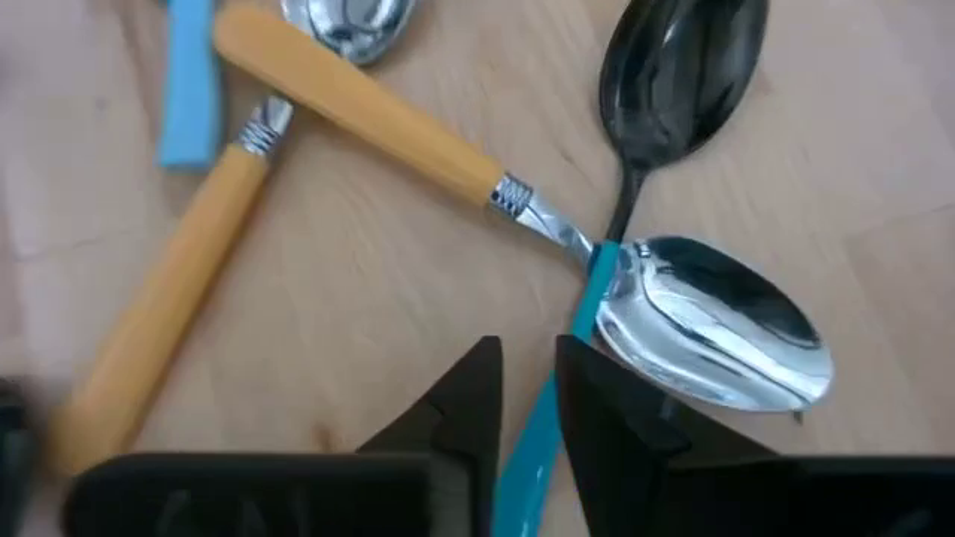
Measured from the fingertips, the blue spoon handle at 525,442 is 0.03 m away.
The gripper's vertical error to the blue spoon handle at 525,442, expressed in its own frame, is 0.03 m down.
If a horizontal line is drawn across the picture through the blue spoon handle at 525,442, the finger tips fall above it.
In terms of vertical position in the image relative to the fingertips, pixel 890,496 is further down.
